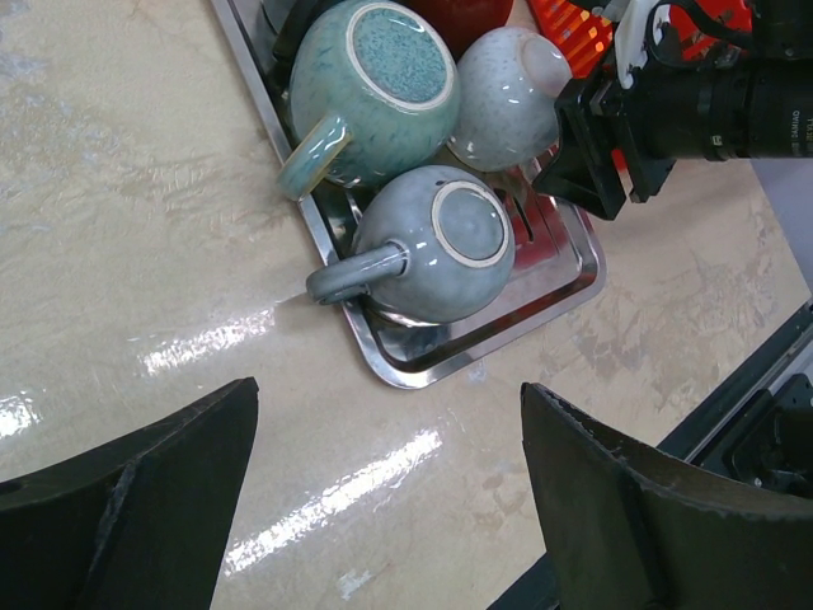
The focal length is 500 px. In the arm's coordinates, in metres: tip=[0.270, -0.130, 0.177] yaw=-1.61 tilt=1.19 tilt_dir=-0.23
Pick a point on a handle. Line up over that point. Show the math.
Handle: pixel (343, 280)
Going straight down, the gripper lands at: (272, 425)
Gap right in the image ≈ 0.018 m
Gap up in the image ≈ 0.073 m
Image right, in the arm's axes = (cos(yaw), sin(yaw)) = (cos(-1.61), sin(-1.61)) = (-0.039, -0.999)
Image up, in the arm's axes = (-sin(yaw), cos(yaw)) = (0.999, -0.039)
Move = gap right × image right + gap up × image up = 0.018 × (-0.039, -0.999) + 0.073 × (0.999, -0.039) = (0.072, -0.021) m
Target = tip + move = (0.270, -0.130) + (0.072, -0.021) = (0.342, -0.151) m
Distance to move = √(0.072² + (-0.021)²) = 0.075 m
Lined up to begin with (within 0.02 m)? 0.075 ≥ 0.02, so no
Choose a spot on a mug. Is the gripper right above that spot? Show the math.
Mug: pixel (374, 101)
Going straight down, the gripper lands at: (272, 425)
Gap right in the image ≈ 0.021 m
Gap up in the image ≈ 0.171 m
Image right, in the arm's axes = (cos(yaw), sin(yaw)) = (cos(-1.61), sin(-1.61)) = (-0.039, -0.999)
Image up, in the arm's axes = (-sin(yaw), cos(yaw)) = (0.999, -0.039)
Move = gap right × image right + gap up × image up = 0.021 × (-0.039, -0.999) + 0.171 × (0.999, -0.039) = (0.170, -0.028) m
Target = tip + move = (0.270, -0.130) + (0.170, -0.028) = (0.440, -0.158) m
Distance to move = √(0.170² + (-0.028)²) = 0.172 m
Lined up (within 0.02 m)? 0.172 ≥ 0.02, so no
